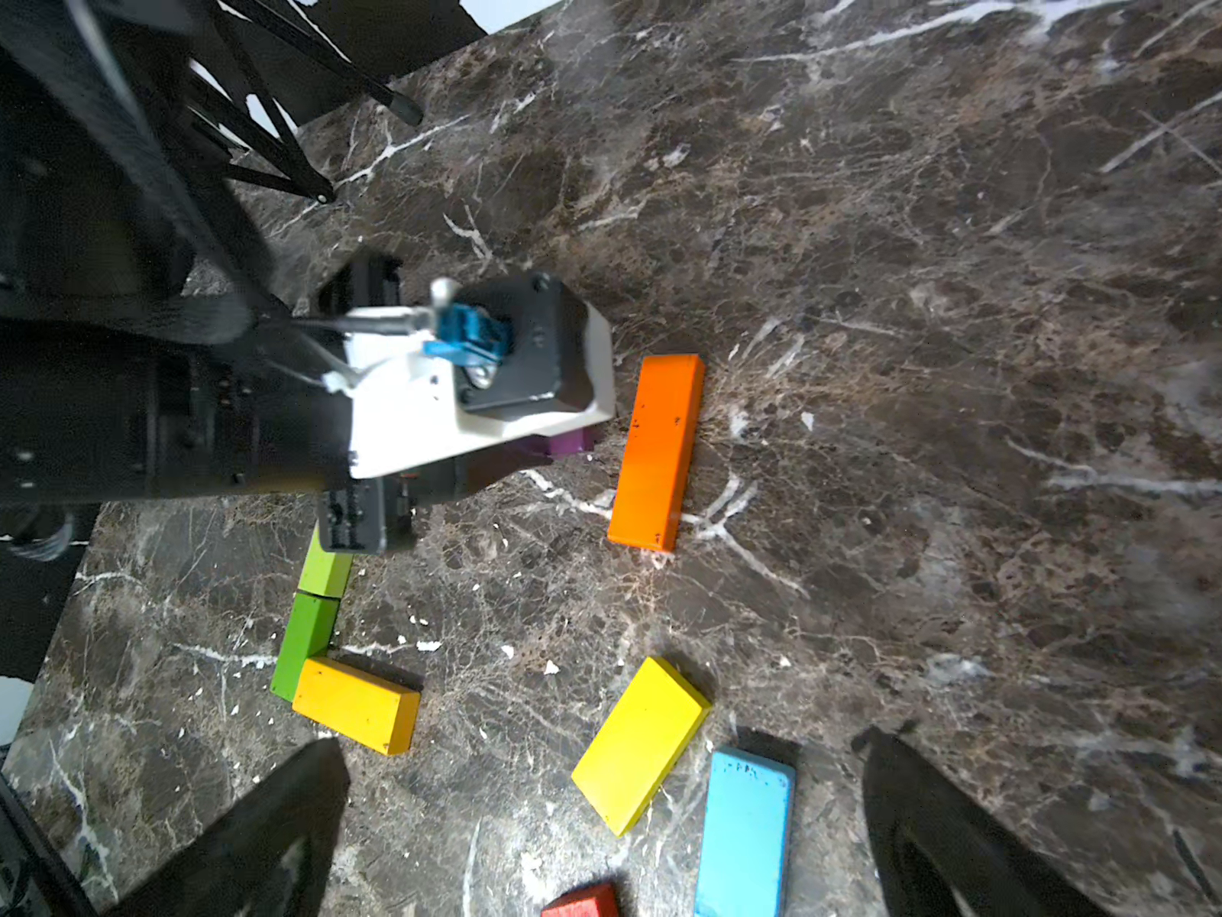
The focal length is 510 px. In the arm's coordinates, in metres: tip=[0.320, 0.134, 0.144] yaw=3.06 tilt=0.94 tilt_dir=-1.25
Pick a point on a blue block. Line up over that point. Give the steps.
Blue block: at (750, 788)
Spot straight below the gripper: (755, 725)
Offset right in the image ~ -0.001 m
Offset up in the image ~ -0.018 m
Image right, in the arm's axes = (cos(yaw), sin(yaw)) = (cos(3.06), sin(3.06)) = (-0.997, 0.082)
Image up, in the arm's axes = (-sin(yaw), cos(yaw)) = (-0.082, -0.997)
Move = offset right * image right + offset up * image up = -0.001 * (-0.997, 0.082) + (-0.018) * (-0.082, -0.997) = (0.002, 0.018) m
New position = tip + move = (0.320, 0.134) + (0.002, 0.018) = (0.322, 0.152) m
Length of the move = sqrt(0.002**2 + 0.018**2) = 0.018 m
Lined up to begin with (within 0.02 m)? 0.018 < 0.02, so yes
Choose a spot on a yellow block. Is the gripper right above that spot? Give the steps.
Yellow block: at (658, 714)
Spot straight below the gripper: (755, 725)
Offset right in the image ~ -0.035 m
Offset up in the image ~ 0.003 m
Image right, in the arm's axes = (cos(yaw), sin(yaw)) = (cos(3.06), sin(3.06)) = (-0.997, 0.082)
Image up, in the arm's axes = (-sin(yaw), cos(yaw)) = (-0.082, -0.997)
Move = offset right * image right + offset up * image up = -0.035 * (-0.997, 0.082) + 0.003 * (-0.082, -0.997) = (0.035, -0.006) m
New position = tip + move = (0.320, 0.134) + (0.035, -0.006) = (0.355, 0.128) m
Length of the move = sqrt(0.035**2 + (-0.006)**2) = 0.036 m
Lined up (within 0.02 m)? 0.036 >= 0.02, so no
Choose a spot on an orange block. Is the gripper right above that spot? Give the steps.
Orange block: at (669, 393)
Spot straight below the gripper: (755, 725)
Offset right in the image ~ -0.022 m
Offset up in the image ~ 0.136 m
Image right, in the arm's axes = (cos(yaw), sin(yaw)) = (cos(3.06), sin(3.06)) = (-0.997, 0.082)
Image up, in the arm's axes = (-sin(yaw), cos(yaw)) = (-0.082, -0.997)
Move = offset right * image right + offset up * image up = -0.022 * (-0.997, 0.082) + 0.136 * (-0.082, -0.997) = (0.011, -0.137) m
New position = tip + move = (0.320, 0.134) + (0.011, -0.137) = (0.331, -0.003) m
Length of the move = sqrt(0.011**2 + (-0.137)**2) = 0.137 m
Lined up (within 0.02 m)? 0.137 >= 0.02, so no
